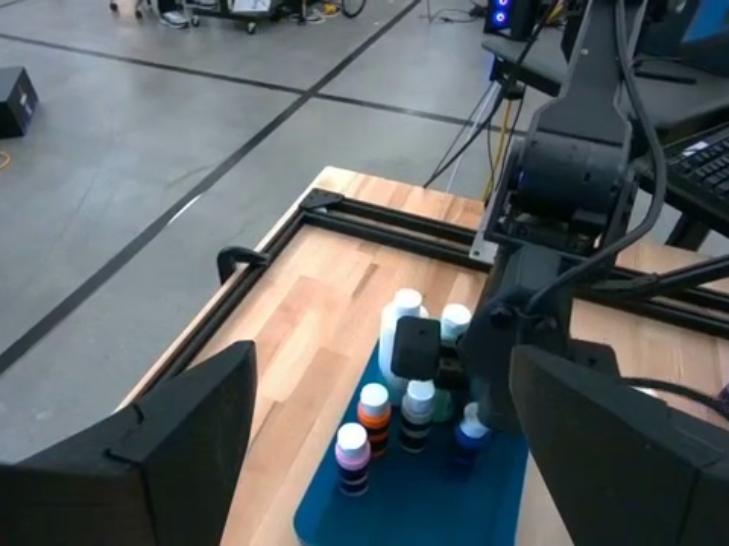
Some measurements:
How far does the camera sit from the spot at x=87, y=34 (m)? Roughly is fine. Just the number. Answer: 4.22
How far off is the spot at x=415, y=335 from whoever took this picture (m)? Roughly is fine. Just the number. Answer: 0.45
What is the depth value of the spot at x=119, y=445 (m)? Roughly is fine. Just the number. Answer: 0.06
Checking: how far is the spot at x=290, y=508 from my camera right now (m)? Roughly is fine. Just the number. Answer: 0.52
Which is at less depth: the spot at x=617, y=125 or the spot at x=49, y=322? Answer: spot at x=617, y=125
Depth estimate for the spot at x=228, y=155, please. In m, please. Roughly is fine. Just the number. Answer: 2.81
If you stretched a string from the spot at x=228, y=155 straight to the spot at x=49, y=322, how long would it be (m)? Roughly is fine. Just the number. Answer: 1.39
